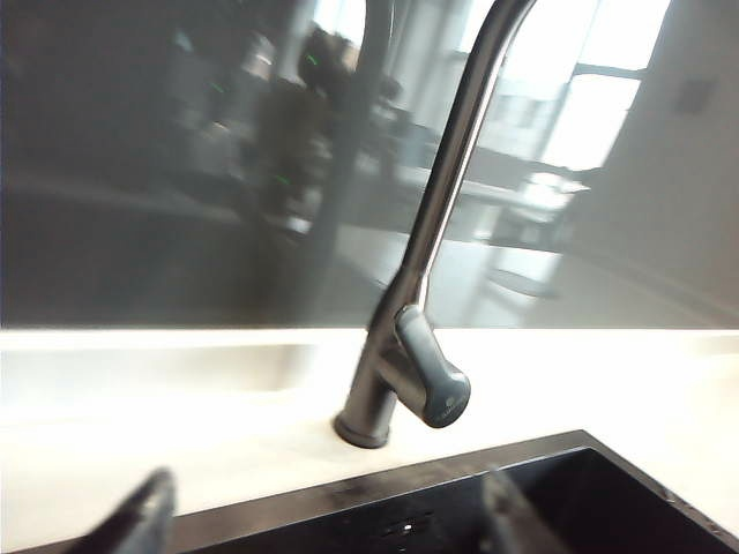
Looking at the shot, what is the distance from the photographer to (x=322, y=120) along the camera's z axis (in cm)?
39.7

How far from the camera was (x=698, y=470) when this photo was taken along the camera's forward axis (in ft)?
1.77

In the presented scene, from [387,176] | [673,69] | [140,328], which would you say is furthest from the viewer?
[673,69]

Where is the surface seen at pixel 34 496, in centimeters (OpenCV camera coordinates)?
(-18.3, 11.6, 27.7)

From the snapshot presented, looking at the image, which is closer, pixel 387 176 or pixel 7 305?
pixel 7 305

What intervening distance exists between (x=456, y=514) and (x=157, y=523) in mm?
365

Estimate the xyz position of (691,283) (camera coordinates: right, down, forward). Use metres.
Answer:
(0.517, 0.008, 0.875)

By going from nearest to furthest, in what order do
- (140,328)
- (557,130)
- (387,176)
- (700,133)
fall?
(140,328)
(387,176)
(557,130)
(700,133)

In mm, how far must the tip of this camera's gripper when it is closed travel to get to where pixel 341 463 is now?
305

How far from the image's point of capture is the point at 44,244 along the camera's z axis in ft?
1.05

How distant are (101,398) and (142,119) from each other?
0.19 m

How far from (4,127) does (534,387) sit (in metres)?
0.56

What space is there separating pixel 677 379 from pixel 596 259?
0.29 meters

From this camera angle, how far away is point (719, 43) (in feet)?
2.20

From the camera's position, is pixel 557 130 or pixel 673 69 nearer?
pixel 557 130

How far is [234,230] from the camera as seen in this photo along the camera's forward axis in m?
0.39

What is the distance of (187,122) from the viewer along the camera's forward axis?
1.128 feet

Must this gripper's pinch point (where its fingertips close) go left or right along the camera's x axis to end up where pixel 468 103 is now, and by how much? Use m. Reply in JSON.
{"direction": "right", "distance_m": 0.070}

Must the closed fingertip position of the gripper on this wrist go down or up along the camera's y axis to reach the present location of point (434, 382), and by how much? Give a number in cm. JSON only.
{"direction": "down", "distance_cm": 3.1}

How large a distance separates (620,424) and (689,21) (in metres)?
0.48

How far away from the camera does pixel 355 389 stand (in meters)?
0.41

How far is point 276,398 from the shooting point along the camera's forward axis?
0.43 metres

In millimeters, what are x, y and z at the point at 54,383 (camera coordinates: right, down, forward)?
(-205, 66, 332)

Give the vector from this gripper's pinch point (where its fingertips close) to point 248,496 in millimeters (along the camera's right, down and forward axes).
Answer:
(-71, 96, 229)

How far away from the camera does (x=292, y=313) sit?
0.45m

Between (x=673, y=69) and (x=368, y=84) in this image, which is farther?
(x=673, y=69)

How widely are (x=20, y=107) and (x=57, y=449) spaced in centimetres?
20.0
